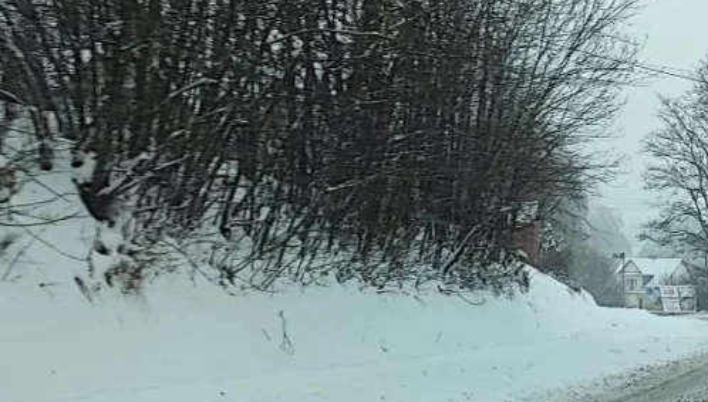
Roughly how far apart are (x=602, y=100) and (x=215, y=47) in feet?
32.3

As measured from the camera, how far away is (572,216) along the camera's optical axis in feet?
77.0

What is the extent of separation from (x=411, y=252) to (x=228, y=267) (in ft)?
16.2

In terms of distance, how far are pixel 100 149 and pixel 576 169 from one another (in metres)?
10.8

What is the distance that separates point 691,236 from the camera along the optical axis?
153 feet

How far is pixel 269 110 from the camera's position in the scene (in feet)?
39.7

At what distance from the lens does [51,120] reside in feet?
35.9

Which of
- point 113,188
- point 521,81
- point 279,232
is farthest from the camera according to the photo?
point 521,81

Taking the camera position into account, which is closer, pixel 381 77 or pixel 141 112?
pixel 141 112

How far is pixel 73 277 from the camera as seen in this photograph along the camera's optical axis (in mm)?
9426

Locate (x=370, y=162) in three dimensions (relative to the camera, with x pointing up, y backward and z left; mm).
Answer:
(559, -13911, -248)

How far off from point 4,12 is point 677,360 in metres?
11.1

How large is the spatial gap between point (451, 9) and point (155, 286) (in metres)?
6.79

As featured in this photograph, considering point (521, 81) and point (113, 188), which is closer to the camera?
point (113, 188)

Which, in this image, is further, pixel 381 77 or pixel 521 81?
pixel 521 81

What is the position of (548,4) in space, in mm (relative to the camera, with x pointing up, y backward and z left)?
(3610, -17374, -3579)

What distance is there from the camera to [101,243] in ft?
33.4

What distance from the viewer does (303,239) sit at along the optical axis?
12.9m

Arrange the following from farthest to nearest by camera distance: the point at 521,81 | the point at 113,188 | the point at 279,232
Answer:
the point at 521,81 → the point at 279,232 → the point at 113,188

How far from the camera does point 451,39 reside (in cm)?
1476

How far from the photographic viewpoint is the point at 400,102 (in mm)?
14291

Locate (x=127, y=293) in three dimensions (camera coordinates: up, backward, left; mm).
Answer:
(-952, -9839, 2311)

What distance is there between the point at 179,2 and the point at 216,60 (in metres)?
0.77
